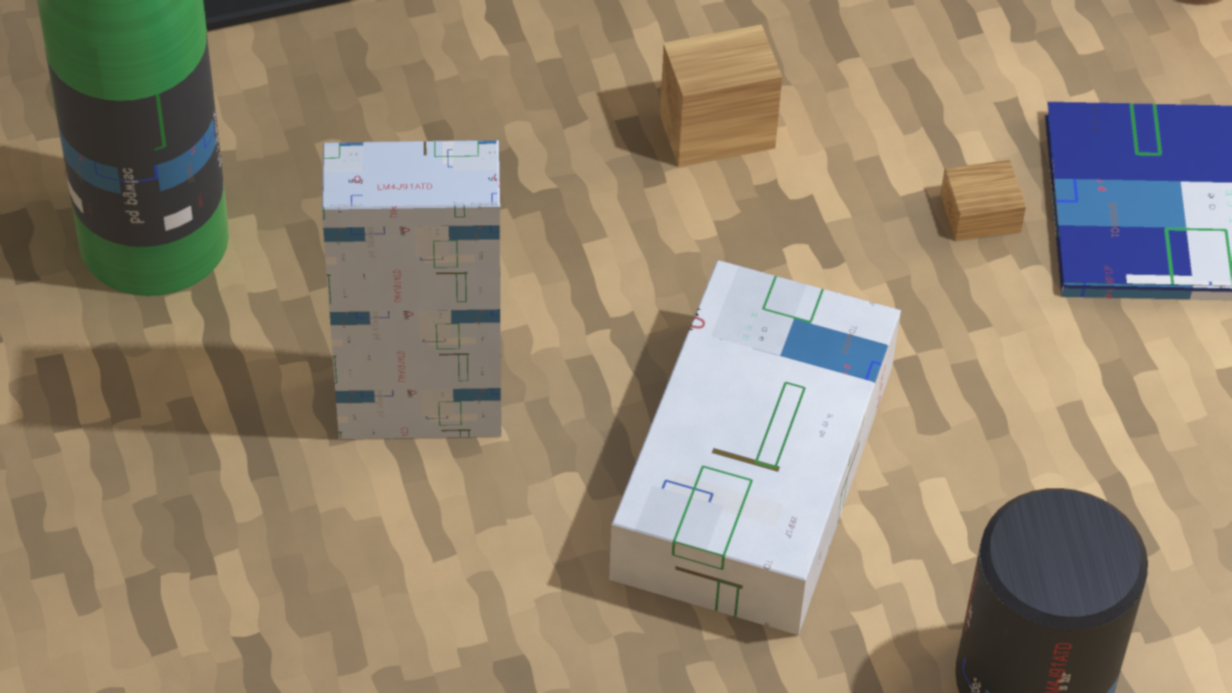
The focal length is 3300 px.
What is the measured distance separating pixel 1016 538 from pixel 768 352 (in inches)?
7.36

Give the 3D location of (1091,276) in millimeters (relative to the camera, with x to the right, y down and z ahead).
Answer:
(240, -35, 1665)

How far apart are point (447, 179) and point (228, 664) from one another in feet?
0.825

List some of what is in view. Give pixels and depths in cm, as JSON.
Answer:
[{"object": "box", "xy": [754, 447], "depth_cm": 155.2}]

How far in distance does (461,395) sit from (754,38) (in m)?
0.258

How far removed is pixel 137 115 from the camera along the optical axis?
1546 millimetres

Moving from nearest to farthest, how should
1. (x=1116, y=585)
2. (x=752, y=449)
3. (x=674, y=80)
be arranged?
(x=1116, y=585)
(x=752, y=449)
(x=674, y=80)

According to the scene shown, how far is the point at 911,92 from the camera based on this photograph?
1.750 m

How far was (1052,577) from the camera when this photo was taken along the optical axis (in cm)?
144.0

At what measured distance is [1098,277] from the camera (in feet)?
5.460

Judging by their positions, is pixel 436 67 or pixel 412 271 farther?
pixel 436 67

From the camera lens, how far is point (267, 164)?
1.710 metres

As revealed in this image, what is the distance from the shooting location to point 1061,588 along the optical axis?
1.437 m

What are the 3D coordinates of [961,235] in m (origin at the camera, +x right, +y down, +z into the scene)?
(0.176, -0.057, 1.687)

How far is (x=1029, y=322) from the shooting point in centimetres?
166.1

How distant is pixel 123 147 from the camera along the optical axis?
5.131ft

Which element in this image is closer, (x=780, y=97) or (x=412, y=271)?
(x=412, y=271)

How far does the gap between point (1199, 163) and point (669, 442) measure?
34.9 cm
